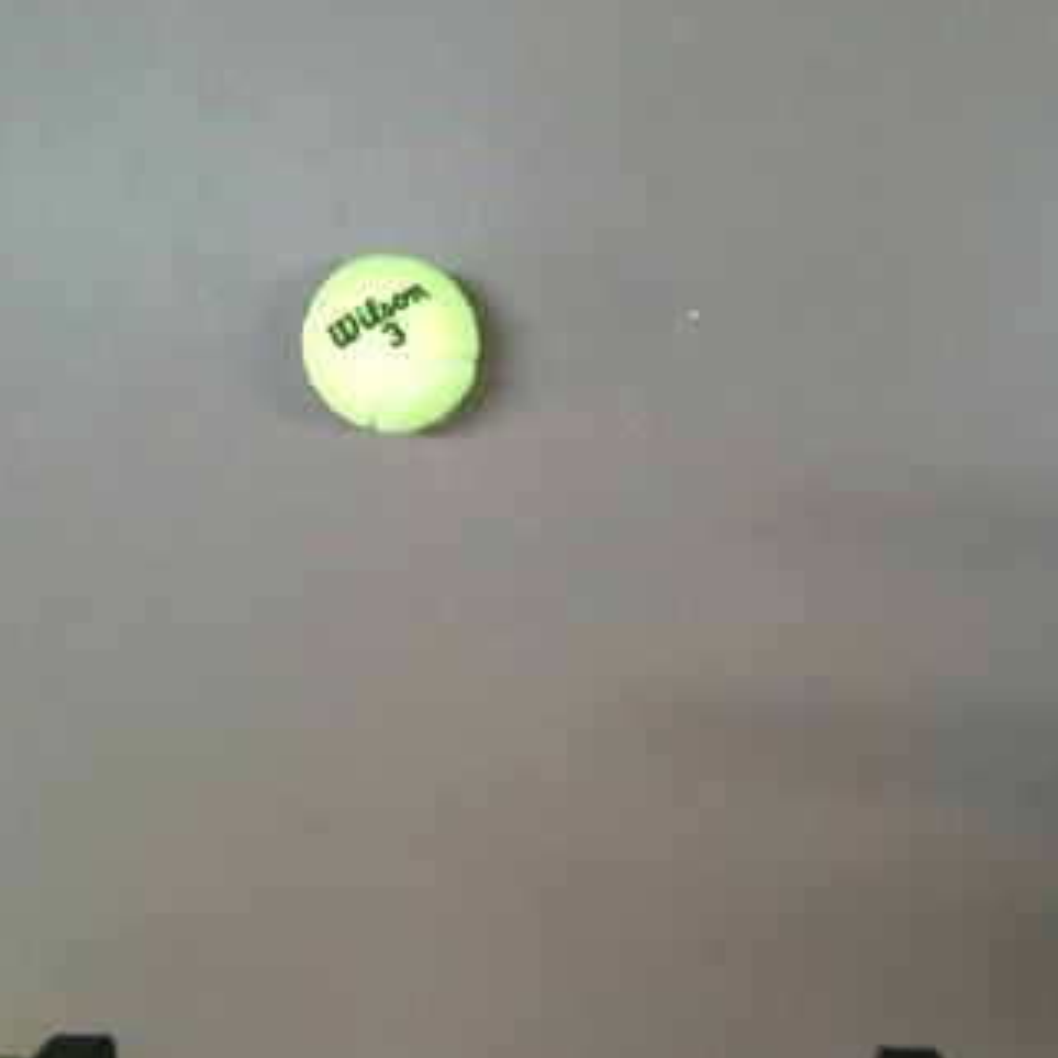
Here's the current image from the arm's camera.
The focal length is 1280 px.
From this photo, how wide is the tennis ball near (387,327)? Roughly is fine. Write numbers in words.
Sixty-eight millimetres.
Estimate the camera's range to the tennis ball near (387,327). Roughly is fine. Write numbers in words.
Four hundred seventy-eight millimetres.
